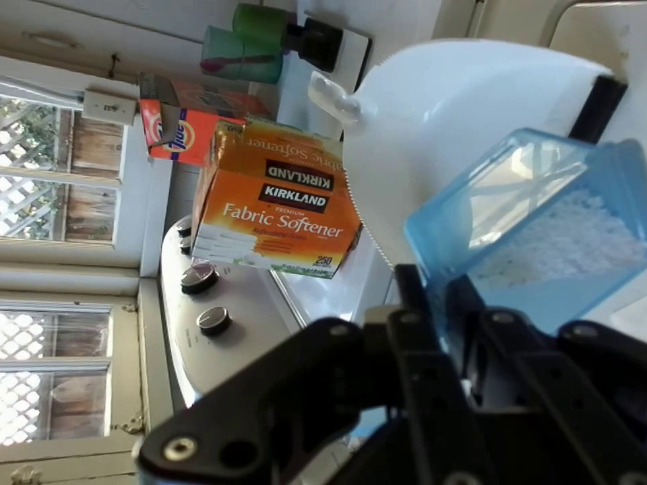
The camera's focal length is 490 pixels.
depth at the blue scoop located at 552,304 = 6.4 inches.
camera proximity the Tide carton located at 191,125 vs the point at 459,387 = The point at 459,387.
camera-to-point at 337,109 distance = 19.7 inches.
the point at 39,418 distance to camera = 45.1 inches.
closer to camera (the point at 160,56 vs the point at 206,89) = The point at 206,89.
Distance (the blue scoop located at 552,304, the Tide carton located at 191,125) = 30.9 inches.
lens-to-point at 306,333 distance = 4.7 inches.
